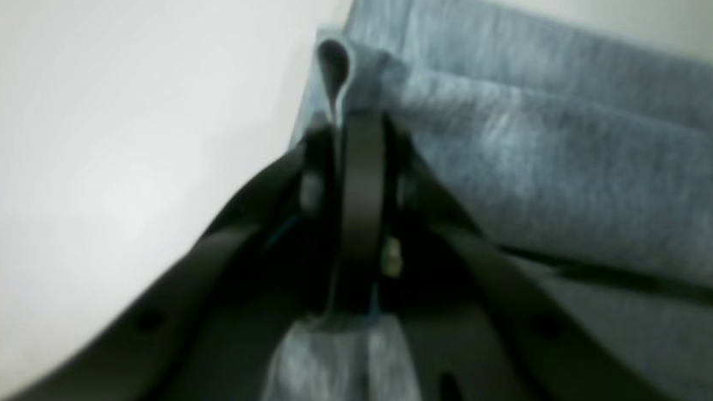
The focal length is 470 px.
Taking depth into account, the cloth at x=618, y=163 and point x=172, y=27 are 16.9 centimetres apart.
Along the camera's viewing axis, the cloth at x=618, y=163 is 15.2 centimetres out.
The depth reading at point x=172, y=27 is 17.9 centimetres.
